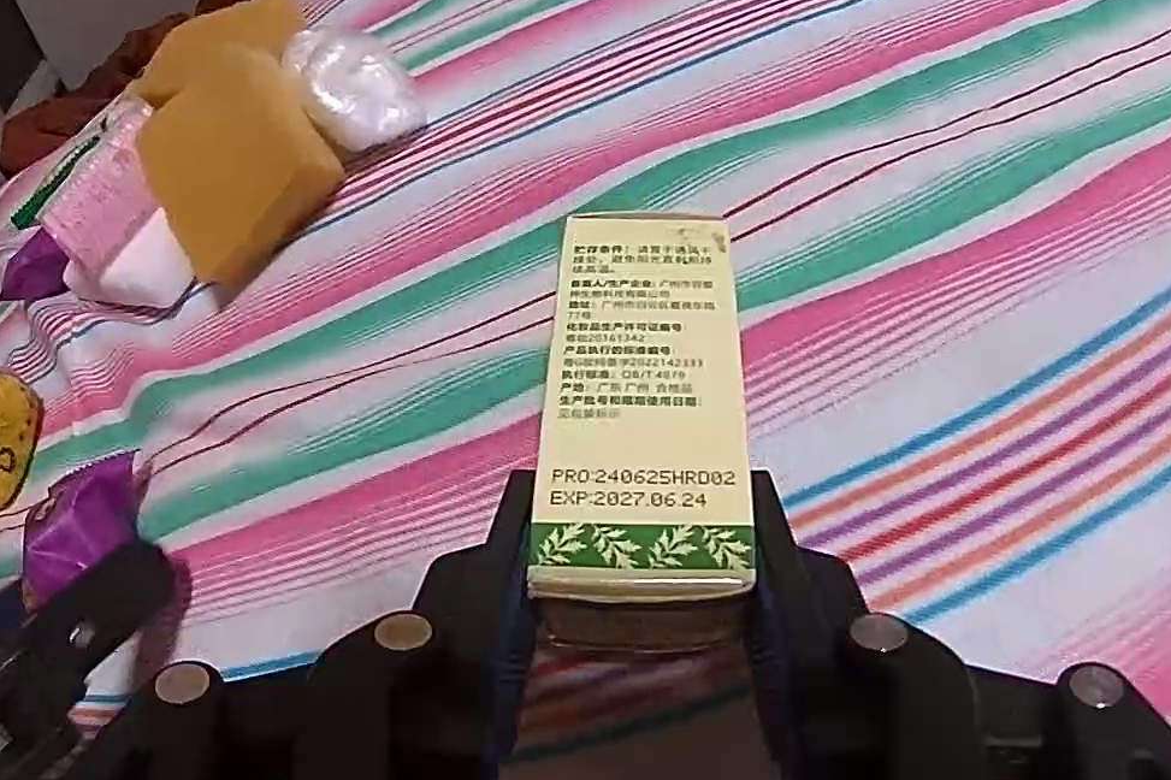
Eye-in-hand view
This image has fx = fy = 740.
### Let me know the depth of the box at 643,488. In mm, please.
Around 98 mm.

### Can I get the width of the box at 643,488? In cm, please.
Around 2.9 cm.

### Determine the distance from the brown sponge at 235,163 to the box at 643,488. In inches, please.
Around 7.3 in.

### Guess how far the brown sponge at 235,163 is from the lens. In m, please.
Around 0.212 m.

